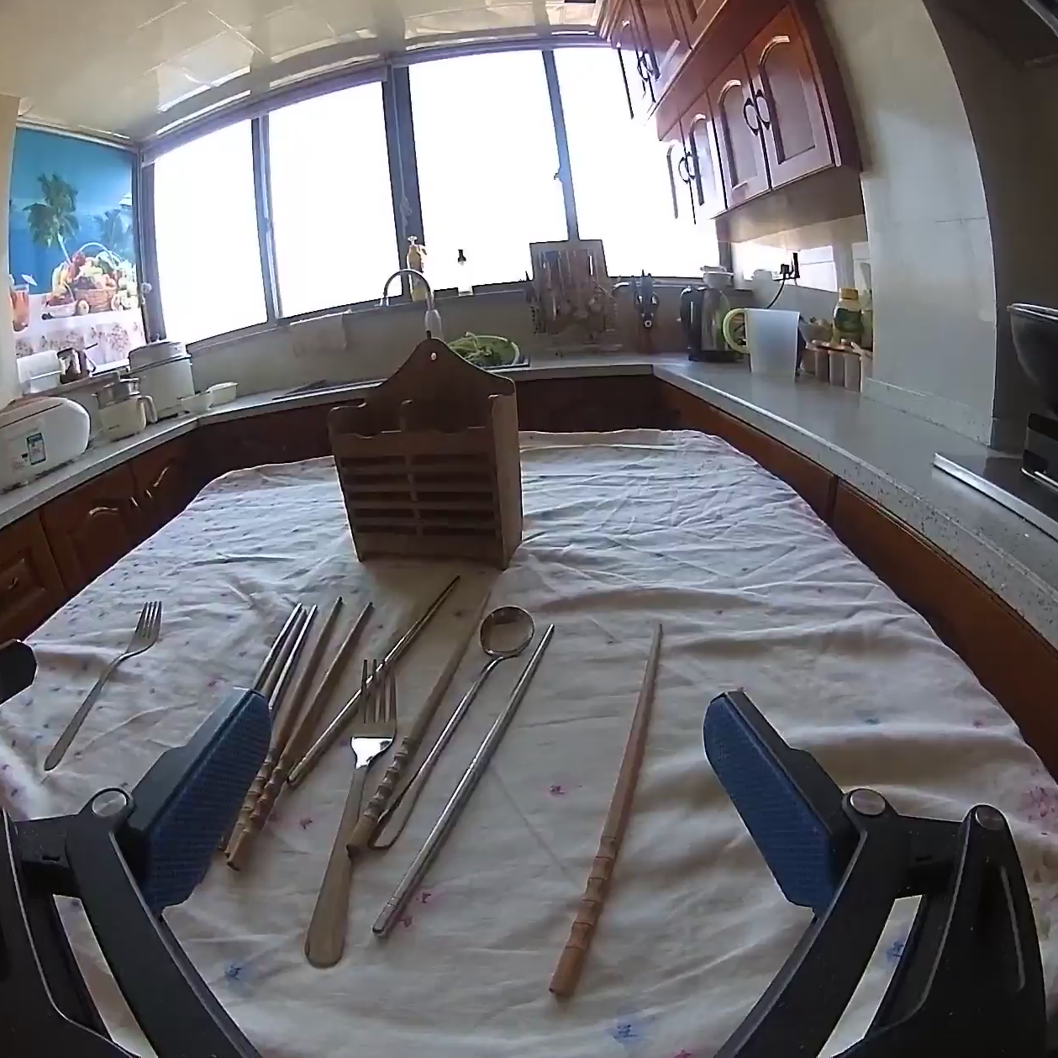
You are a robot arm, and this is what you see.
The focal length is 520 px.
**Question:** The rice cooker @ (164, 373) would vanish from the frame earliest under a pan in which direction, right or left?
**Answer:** right

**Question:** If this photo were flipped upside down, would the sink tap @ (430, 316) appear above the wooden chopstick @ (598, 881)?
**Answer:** no

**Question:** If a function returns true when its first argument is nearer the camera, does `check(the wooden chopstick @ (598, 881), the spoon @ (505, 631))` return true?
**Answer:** yes

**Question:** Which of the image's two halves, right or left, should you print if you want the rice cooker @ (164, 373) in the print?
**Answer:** left

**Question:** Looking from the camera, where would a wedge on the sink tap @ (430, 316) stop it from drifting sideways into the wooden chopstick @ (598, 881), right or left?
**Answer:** right

